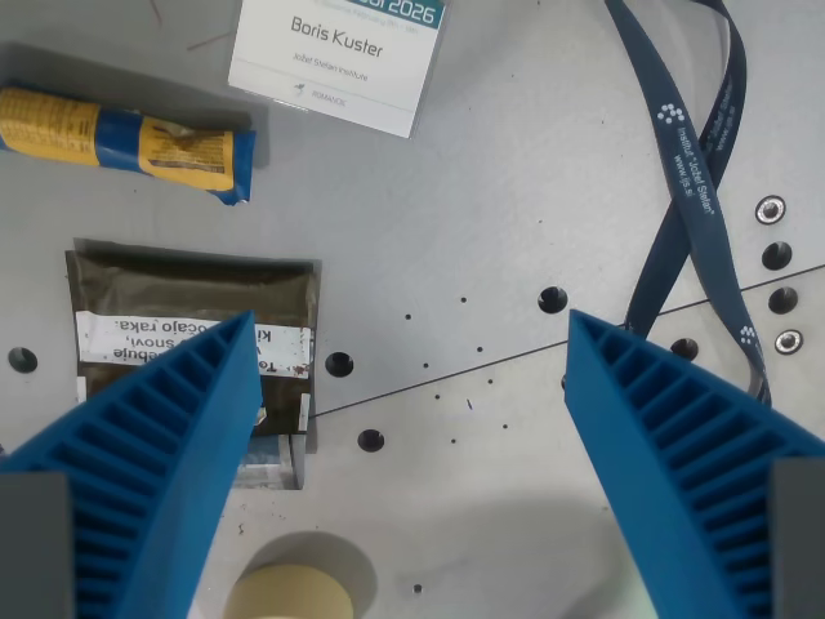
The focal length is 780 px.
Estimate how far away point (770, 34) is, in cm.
41.8
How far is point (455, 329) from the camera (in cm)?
48.8
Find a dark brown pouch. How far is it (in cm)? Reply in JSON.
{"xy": [194, 302], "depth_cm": 46.9}
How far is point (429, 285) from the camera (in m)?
0.476
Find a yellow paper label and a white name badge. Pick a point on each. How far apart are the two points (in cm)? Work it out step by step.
Yellow paper label: pixel (184, 151), depth ≈ 40.8 cm
White name badge: pixel (342, 58), depth ≈ 42.0 cm
Offset in the image plane ≈ 9.6 cm
Depth offset = 42.0 − 40.8 = 1.2 cm
Total distance = √(offset in the image plane² + depth offset²) = √(9.6² + 1.2²) = 9.7 cm
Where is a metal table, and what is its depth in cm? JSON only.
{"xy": [490, 194], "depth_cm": 45.2}
